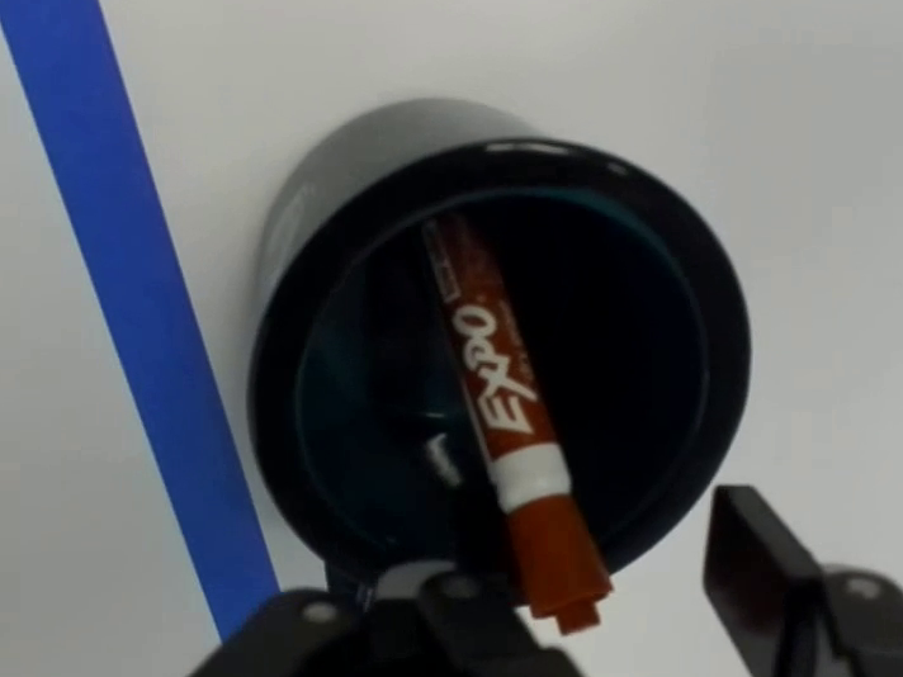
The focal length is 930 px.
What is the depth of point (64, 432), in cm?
27.2
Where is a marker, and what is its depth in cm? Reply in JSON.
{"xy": [496, 364], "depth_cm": 20.9}
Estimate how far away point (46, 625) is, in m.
0.30
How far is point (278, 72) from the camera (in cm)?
23.7
